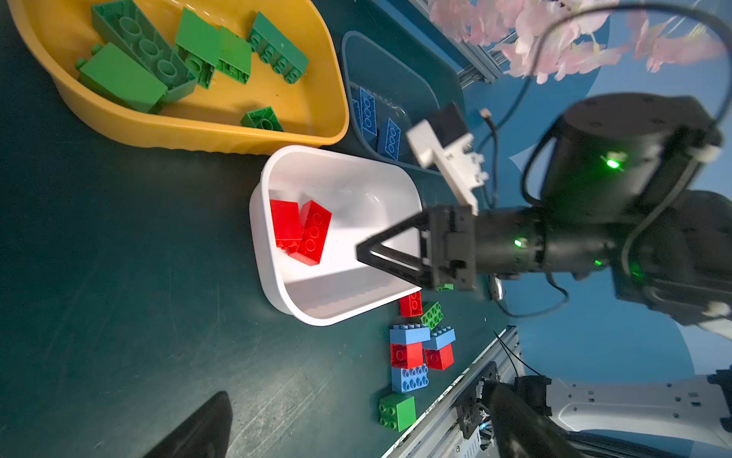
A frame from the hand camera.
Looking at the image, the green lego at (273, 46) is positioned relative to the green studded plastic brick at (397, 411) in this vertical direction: up.
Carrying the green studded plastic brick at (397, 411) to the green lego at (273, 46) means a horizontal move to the left in the frame.
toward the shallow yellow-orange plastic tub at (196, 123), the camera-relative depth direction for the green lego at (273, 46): closer
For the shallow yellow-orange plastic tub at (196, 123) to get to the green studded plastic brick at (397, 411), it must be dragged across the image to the right.
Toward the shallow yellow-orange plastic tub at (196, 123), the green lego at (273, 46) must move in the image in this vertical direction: down.
